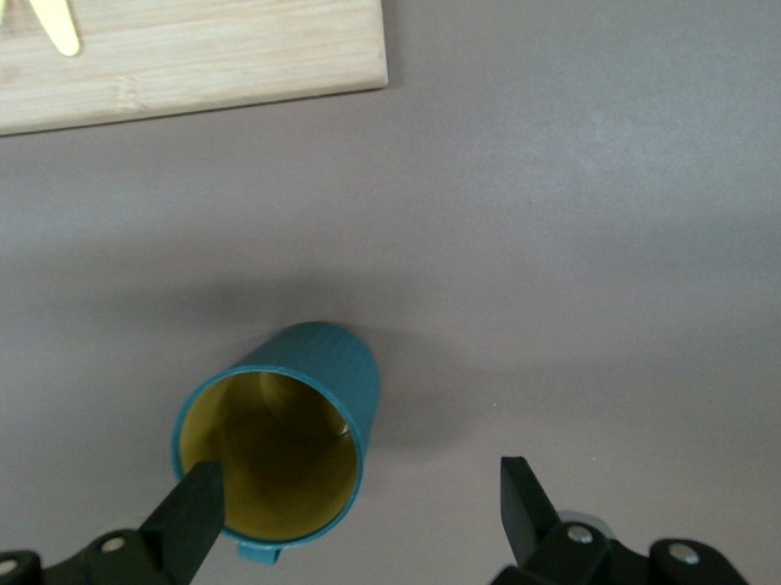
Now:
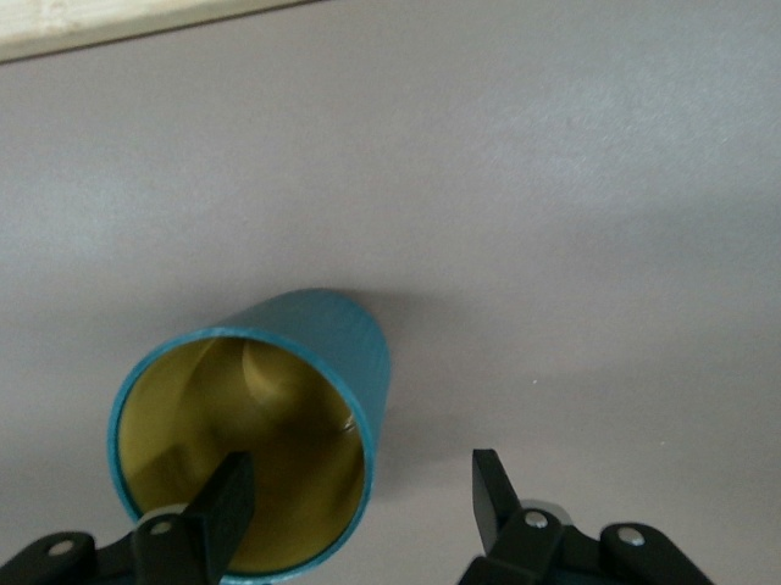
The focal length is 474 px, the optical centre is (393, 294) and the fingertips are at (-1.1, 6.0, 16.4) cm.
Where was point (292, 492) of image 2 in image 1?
[298, 485]
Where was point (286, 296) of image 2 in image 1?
[293, 329]
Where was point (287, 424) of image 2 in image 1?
[293, 430]
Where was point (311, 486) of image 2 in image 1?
[312, 477]
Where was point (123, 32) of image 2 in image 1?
[180, 111]
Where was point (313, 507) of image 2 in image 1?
[314, 492]
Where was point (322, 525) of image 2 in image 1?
[322, 510]
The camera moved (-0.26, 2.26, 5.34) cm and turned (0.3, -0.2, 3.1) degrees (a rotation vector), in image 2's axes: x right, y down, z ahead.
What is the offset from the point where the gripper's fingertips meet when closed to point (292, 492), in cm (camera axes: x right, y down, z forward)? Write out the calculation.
Match in image 1: (298, 485)
Lens distortion: small
Corrected for the turn = (298, 485) rotated by (-0.3, 0.2, -3.1) degrees = (310, 493)
Disparity in x = 310 - 292 = 18 px
Pixels from centre = 310 - 393 = -83 px
Depth = (focal length * move right - pixels from centre * move ahead) / disparity = (474 * (-0.26) - (-83) * 5.34) / 18 = (-123.24 - (-443.22)) / 18 = 319.98 / 18 = 17.8 cm
Right of the camera = (x - centre x) * depth / focal length = (292 - 393) * 17.8 / 474 = -3.8 cm
Down from the camera = (y - centre y) * depth / focal length = (492 - 294) * 17.8 / 474 = 7.4 cm
From the fingertips = (right, down, depth) - fingertips = (-3.8, 7.4, 17.8) - (-1.1, 6.0, 16.4) = (-2.7, 1.4, 1.4) cm
Would the fingertips close on that exact spot? maybe
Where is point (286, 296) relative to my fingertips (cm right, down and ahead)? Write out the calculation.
Match in image 1: (293, 329)
Lens distortion: small
Corrected for the turn = (293, 329) rotated by (-0.3, 0.2, -3.1) degrees = (297, 337)
Disparity in y = 337 - 296 = 41 px
Pixels from centre = 337 - 294 = 43 px
Depth = (focal length * move down - pixels from centre * move ahead) / disparity = (474 * 2.26 - 43 * 5.34) / 41 = (1071.24 - 229.62) / 41 = 841.62 / 41 = 20.5 cm
Right of the camera = (x - centre x) * depth / focal length = (286 - 393) * 20.5 / 474 = -4.6 cm
Down from the camera = (y - centre y) * depth / focal length = (296 - 294) * 20.5 / 474 = 0.1 cm
From the fingertips = (right, down, depth) - fingertips = (-4.6, 0.1, 20.5) - (-1.1, 6.0, 16.4) = (-3.5, -5.9, 4.1) cm
Would the fingertips close on that exact spot? no
